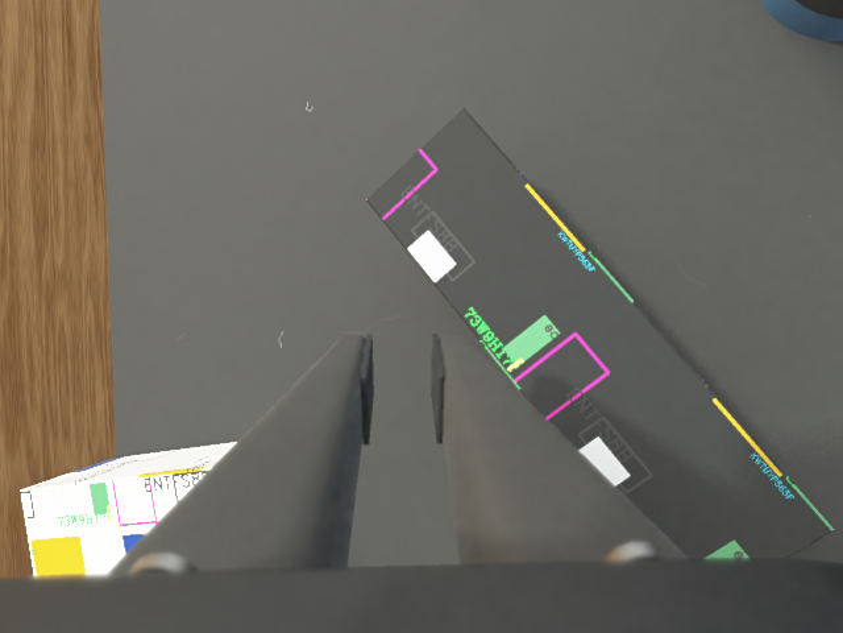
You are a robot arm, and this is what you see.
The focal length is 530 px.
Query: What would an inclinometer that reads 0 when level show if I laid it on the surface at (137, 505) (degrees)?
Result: 0 degrees
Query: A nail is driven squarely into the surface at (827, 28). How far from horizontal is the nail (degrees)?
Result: 0 degrees
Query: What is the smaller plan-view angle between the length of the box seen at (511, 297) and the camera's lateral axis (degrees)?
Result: 50 degrees
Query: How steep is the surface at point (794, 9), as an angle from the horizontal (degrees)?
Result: 90 degrees
